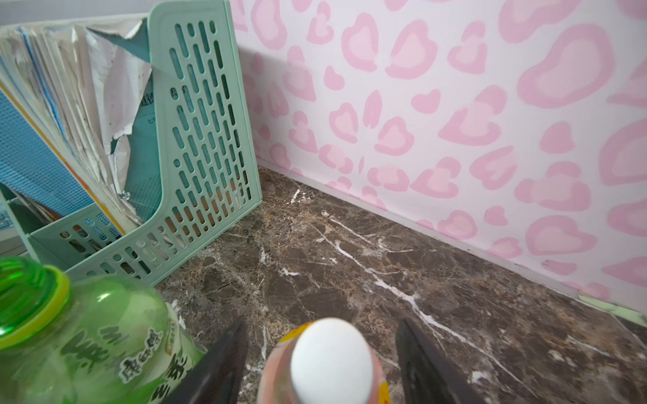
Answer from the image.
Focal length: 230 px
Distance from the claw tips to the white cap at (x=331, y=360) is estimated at 1.6 cm.
